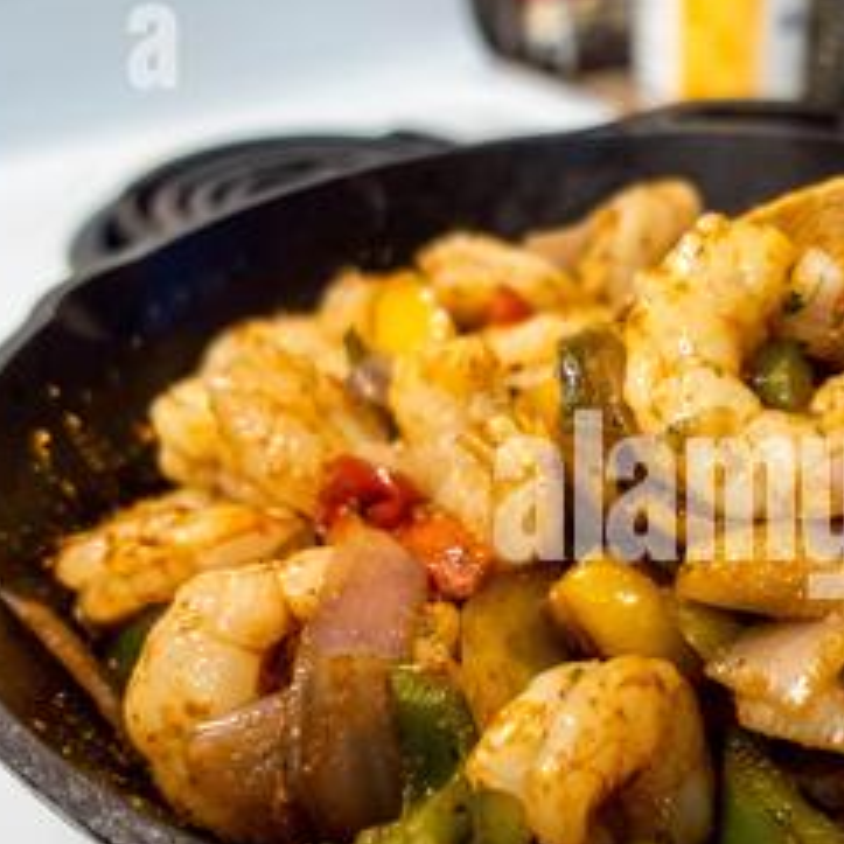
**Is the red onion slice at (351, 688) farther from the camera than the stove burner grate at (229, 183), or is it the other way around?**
The stove burner grate.

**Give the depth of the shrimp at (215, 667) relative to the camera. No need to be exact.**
About 17 in.

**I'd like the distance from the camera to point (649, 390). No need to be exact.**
About 17 in.

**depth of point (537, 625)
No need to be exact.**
About 17 in.

